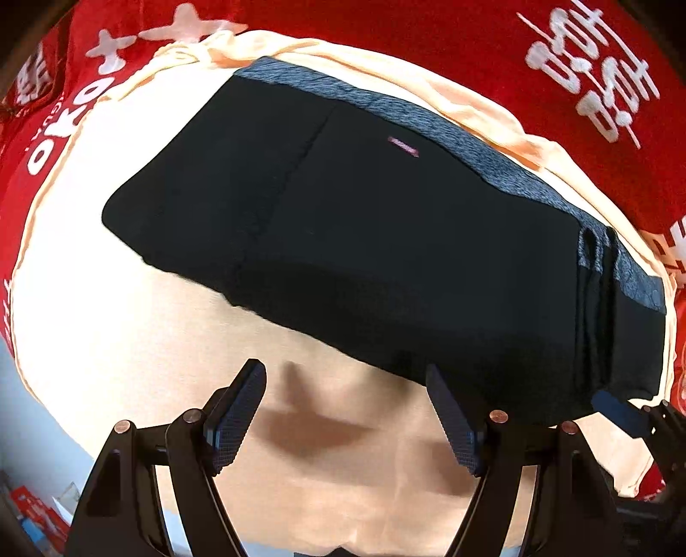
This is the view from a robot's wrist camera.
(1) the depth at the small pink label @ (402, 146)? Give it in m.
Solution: About 0.19 m
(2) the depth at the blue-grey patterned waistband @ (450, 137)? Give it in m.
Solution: About 0.19 m
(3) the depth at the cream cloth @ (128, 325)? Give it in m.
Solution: About 0.15 m
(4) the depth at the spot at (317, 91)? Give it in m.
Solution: About 0.18 m
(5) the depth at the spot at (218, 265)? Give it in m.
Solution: About 0.16 m
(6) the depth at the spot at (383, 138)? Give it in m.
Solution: About 0.19 m
